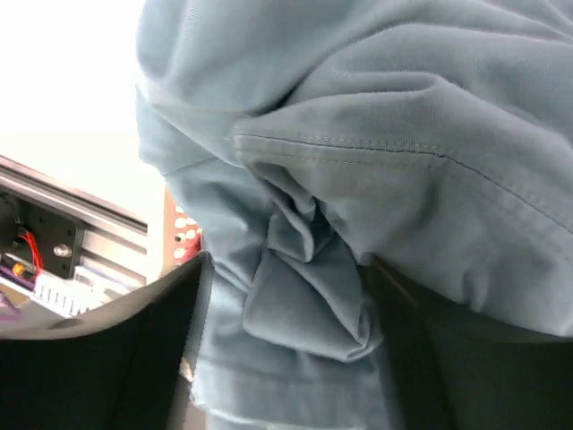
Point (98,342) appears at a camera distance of 2.4 inches.
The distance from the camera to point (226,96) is 5.2 inches.
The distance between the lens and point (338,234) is 7.0 inches.
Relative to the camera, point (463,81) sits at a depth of 3.9 inches.
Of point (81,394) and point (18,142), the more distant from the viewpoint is point (18,142).
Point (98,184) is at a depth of 14.1 inches.
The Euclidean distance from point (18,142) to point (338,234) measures 15.5 inches.
